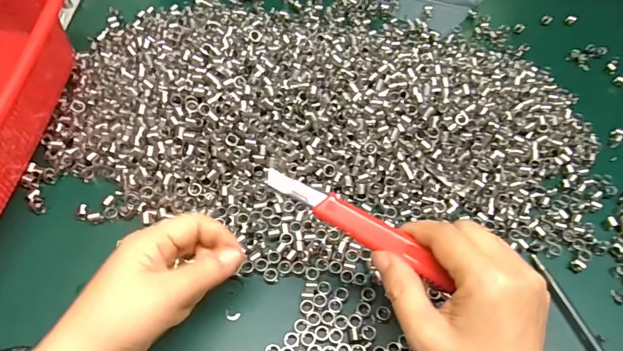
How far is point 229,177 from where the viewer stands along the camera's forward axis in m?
0.359

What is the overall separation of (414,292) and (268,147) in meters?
0.186

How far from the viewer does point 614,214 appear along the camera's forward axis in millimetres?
355

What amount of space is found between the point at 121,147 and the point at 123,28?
0.164 meters

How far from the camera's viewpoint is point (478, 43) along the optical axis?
48.7 cm

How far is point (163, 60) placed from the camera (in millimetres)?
396

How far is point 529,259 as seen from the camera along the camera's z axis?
331 mm

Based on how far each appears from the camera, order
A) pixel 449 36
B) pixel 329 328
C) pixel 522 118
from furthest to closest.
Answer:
1. pixel 449 36
2. pixel 522 118
3. pixel 329 328

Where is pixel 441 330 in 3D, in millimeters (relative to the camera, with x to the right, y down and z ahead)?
(65, 77, 202)

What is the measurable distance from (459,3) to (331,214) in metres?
0.397

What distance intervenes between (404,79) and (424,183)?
0.097 metres

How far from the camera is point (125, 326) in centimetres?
23.9

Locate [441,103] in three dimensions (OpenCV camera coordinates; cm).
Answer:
(11.3, -6.1, 37.0)

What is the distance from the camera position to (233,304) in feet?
1.016

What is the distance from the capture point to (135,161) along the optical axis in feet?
1.194

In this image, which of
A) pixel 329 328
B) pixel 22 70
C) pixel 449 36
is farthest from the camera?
pixel 449 36

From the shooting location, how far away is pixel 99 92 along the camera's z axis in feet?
1.291

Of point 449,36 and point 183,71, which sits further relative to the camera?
point 449,36

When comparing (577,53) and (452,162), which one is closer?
(452,162)

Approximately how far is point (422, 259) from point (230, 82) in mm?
226

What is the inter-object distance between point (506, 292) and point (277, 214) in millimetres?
194

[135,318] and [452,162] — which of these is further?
[452,162]

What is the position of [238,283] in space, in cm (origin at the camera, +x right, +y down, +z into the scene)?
(-5.4, 8.1, 31.7)
